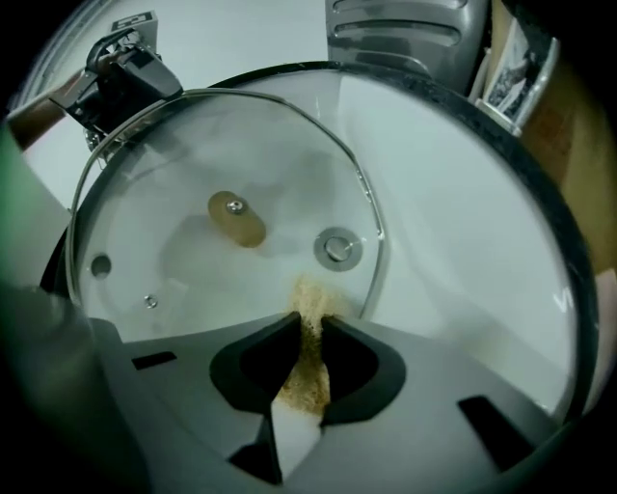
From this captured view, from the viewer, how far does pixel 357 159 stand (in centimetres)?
18.9

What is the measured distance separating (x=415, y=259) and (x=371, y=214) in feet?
0.263

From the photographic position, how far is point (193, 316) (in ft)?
0.478

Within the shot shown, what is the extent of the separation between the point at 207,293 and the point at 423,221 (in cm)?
25.3

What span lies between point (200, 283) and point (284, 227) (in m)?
0.132

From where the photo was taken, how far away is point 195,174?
0.168m

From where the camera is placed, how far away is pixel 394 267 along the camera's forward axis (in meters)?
0.161

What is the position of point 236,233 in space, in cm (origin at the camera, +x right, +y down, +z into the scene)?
(-8.9, -1.4, 16.5)

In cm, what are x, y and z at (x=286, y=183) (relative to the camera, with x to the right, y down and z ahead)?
(-3.3, -8.6, 19.5)

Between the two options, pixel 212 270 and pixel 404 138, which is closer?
pixel 404 138

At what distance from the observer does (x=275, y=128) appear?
183 mm

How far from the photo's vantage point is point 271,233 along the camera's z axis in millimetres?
181

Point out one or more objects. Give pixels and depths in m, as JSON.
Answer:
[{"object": "thin scrub sponge", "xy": [307, 371], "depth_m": 0.092}]

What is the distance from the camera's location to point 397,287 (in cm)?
15.4

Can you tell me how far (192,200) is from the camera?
0.169 metres

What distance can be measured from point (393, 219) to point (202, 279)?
245mm

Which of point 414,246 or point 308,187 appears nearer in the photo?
point 414,246

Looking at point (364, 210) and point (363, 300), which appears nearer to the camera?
point (363, 300)
